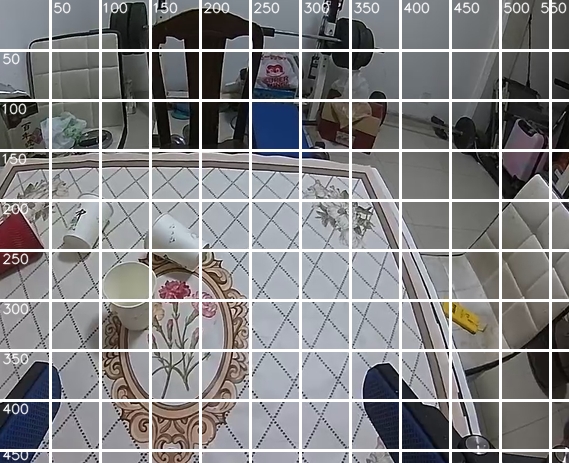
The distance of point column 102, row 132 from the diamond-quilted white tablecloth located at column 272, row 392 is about 124.9 centimeters.
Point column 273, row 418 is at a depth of 44.0 centimeters.
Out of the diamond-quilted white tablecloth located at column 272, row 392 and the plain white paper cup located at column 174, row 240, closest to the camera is the diamond-quilted white tablecloth.
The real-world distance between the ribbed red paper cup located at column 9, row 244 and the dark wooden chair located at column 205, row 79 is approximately 98.1 centimeters.
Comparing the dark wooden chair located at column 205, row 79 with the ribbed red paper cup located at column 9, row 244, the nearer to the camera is the ribbed red paper cup.
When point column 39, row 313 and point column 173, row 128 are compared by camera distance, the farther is point column 173, row 128.
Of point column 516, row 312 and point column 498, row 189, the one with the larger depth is point column 498, row 189.
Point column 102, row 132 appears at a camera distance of 128.8 centimeters.
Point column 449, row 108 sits 282.7 centimeters from the camera.
